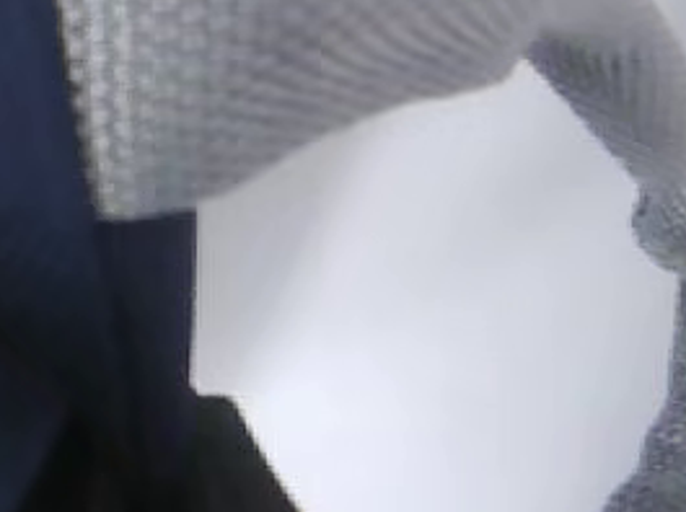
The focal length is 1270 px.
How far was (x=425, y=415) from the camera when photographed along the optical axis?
302 millimetres

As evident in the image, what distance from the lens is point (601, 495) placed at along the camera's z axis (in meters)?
0.302

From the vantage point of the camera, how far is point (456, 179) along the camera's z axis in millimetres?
296

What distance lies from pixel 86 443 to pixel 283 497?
0.69 inches

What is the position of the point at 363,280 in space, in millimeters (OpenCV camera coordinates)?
(5, 6, 299)

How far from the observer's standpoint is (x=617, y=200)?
0.972ft

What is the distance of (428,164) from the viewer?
0.972 feet

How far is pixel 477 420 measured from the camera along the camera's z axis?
0.301 metres

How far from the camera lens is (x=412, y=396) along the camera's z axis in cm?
30.1

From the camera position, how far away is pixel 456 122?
29.5 cm

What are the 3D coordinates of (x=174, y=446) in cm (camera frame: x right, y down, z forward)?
(-1.4, 1.6, 10.4)

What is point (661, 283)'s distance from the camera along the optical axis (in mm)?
297

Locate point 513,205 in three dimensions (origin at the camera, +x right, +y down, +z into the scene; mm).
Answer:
(38, -12, 297)
